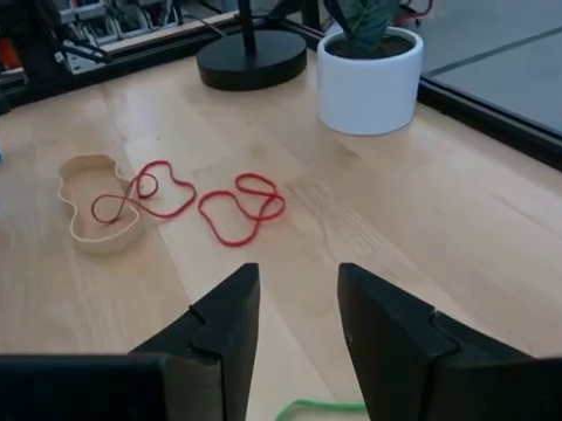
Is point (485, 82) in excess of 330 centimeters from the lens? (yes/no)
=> no
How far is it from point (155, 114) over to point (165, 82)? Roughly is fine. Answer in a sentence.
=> The straight-line distance between point (155, 114) and point (165, 82) is 10 centimeters.
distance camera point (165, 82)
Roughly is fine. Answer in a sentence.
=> From the lens, point (165, 82) is about 53 centimeters away.
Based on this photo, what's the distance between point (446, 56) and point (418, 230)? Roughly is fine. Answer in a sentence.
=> The straight-line distance between point (446, 56) and point (418, 230) is 265 centimeters.
